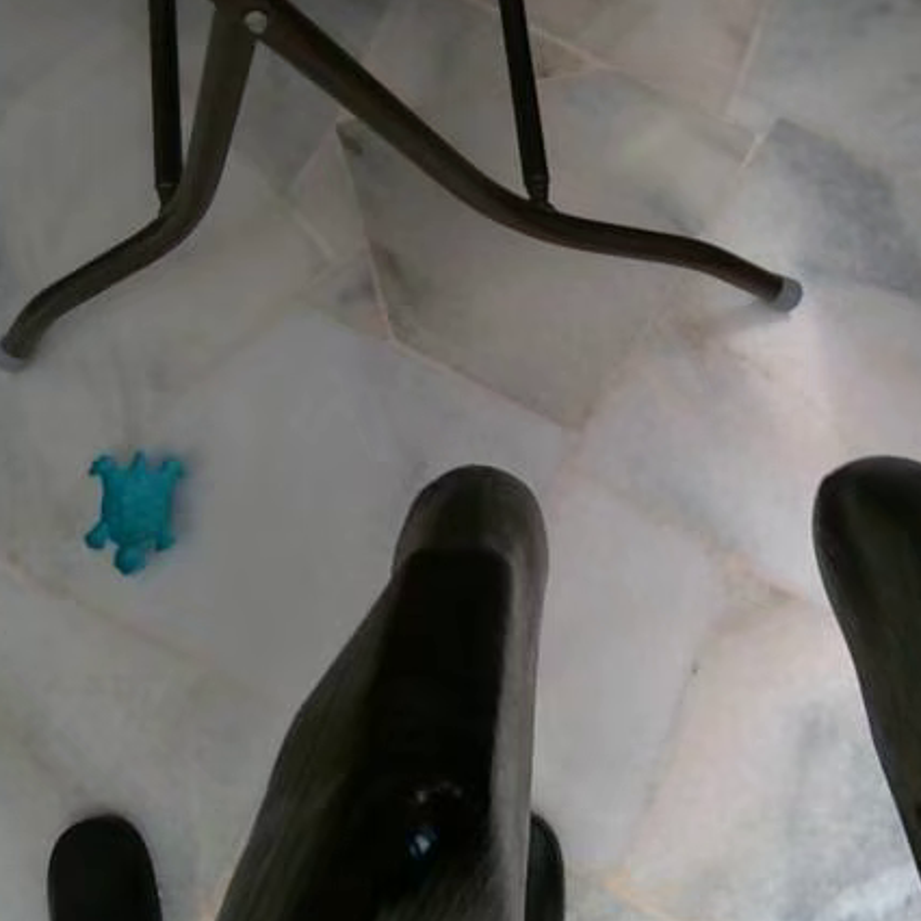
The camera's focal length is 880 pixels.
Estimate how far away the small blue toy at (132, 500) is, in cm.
66.0
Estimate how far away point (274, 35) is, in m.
0.39
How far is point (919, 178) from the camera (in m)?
0.76
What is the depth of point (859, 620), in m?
0.09
